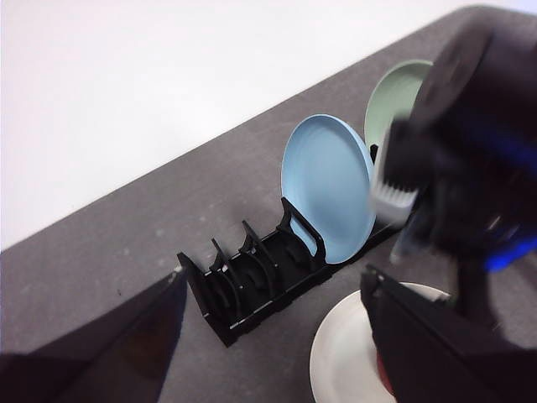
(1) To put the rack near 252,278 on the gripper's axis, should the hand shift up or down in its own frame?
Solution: Down.
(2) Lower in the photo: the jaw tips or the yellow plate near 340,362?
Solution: The yellow plate near 340,362.
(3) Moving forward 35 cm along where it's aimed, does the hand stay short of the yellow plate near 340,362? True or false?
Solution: False.
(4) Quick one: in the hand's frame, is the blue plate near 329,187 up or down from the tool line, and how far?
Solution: Down 9.9 cm.
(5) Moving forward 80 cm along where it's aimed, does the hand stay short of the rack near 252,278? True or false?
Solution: False.
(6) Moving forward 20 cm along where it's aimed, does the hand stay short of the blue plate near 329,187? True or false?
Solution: True.
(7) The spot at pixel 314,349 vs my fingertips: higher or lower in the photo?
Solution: Lower.
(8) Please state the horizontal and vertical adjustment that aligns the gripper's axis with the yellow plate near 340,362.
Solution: Right 7.7 cm and down 26.2 cm.
